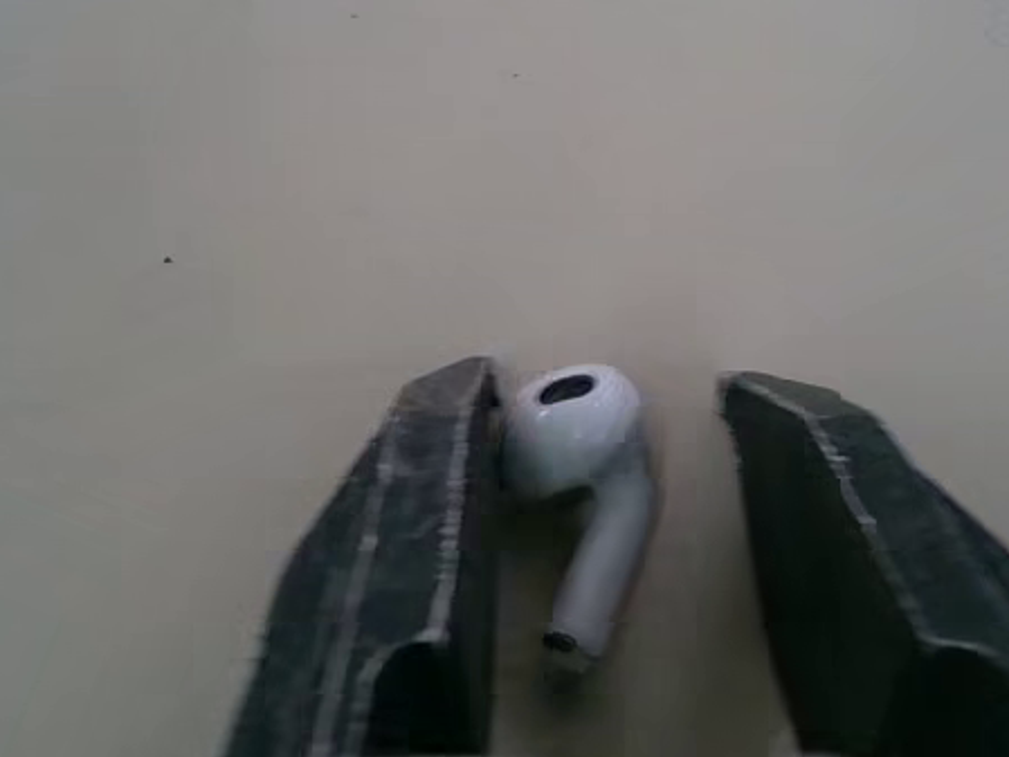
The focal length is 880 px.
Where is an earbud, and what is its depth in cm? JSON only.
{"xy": [576, 421], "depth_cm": 9.0}
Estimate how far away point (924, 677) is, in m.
0.061
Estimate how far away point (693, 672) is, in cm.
9.1
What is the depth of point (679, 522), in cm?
9.8
